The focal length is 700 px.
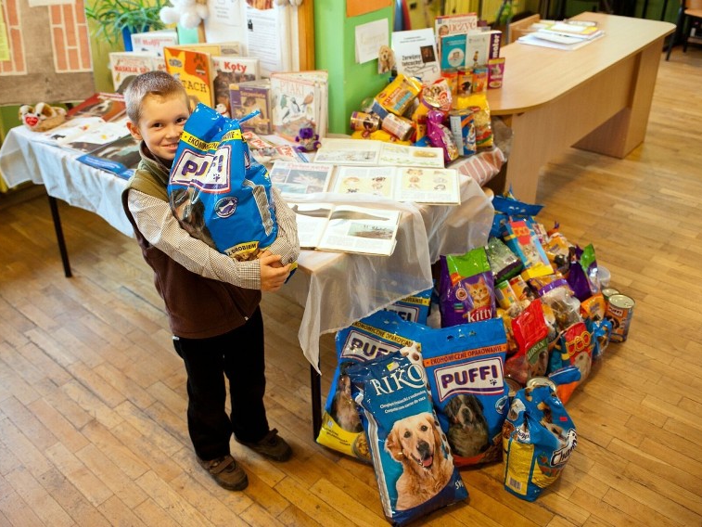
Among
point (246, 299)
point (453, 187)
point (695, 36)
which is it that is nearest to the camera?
point (246, 299)

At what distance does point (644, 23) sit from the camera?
4.10 metres

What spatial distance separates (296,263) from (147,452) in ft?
2.97

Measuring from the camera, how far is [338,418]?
2098mm

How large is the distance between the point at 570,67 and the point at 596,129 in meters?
1.14

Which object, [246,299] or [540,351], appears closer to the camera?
[246,299]

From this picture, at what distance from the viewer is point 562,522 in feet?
6.38

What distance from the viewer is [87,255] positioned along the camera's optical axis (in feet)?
10.6

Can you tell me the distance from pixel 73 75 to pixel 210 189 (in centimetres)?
196

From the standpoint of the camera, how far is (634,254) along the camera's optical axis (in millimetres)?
3210

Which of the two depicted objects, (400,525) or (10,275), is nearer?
(400,525)

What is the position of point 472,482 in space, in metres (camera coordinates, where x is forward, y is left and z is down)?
(2.07, -0.36, 0.65)

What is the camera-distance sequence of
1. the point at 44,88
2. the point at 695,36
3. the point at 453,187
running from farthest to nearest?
the point at 695,36
the point at 44,88
the point at 453,187

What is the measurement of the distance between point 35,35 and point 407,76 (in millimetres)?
1610

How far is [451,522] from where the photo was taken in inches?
76.5

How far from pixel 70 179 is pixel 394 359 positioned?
4.73ft

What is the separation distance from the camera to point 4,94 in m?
3.01

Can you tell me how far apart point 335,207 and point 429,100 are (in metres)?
0.74

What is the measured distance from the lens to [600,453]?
2.17 metres

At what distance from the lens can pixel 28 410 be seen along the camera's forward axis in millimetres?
2350

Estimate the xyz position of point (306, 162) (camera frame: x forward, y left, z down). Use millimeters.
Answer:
(2342, 149, -338)

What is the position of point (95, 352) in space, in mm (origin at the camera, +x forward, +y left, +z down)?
(2621, 960, 332)

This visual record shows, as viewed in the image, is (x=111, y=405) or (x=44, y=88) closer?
(x=111, y=405)
